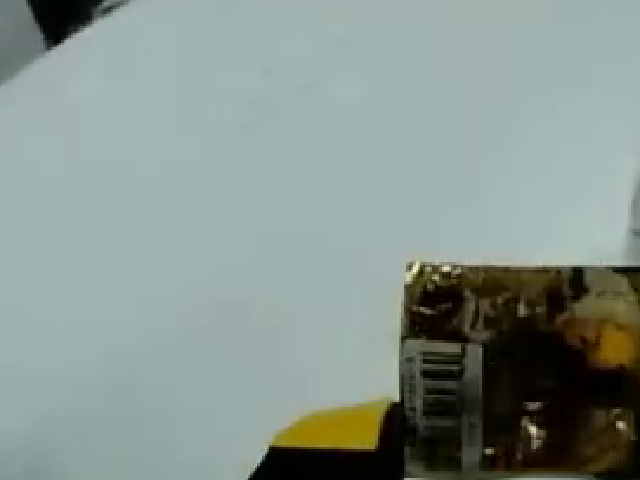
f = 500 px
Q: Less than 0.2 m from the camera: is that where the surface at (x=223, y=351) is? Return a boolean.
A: False
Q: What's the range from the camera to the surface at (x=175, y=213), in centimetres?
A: 41.4 cm
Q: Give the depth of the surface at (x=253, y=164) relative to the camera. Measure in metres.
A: 0.426 m
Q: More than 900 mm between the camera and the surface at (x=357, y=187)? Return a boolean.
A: False
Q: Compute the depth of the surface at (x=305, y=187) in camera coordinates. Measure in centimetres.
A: 39.1 cm
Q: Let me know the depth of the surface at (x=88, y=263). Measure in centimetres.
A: 40.5 cm
